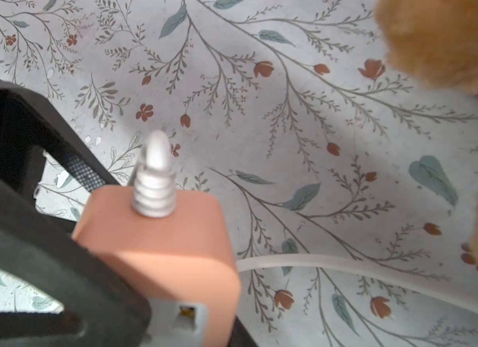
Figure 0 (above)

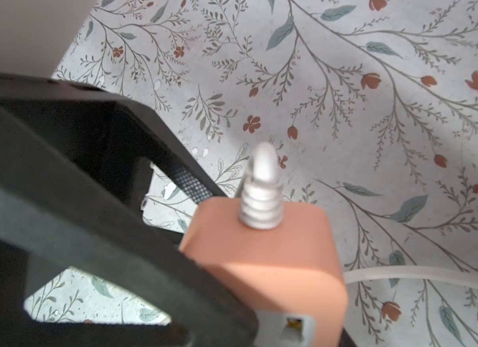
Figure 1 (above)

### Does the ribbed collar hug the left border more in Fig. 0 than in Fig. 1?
yes

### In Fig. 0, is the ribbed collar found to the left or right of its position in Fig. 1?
left

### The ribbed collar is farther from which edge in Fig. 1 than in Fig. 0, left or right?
left

